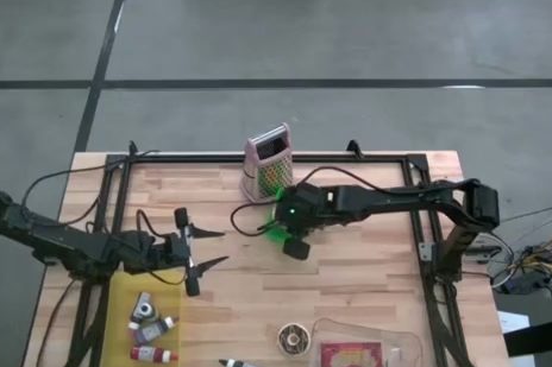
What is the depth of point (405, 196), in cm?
70.8
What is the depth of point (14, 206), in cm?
70.3
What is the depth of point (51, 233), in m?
0.727
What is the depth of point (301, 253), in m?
0.902
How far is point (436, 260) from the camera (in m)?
0.889
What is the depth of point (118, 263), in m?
0.750
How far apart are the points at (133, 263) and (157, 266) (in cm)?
7.1
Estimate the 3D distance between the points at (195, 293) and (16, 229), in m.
0.356
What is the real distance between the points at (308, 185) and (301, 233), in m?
0.121
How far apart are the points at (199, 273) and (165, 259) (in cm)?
7.4
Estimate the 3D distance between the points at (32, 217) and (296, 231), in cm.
56.5
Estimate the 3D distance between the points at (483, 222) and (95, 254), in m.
0.729
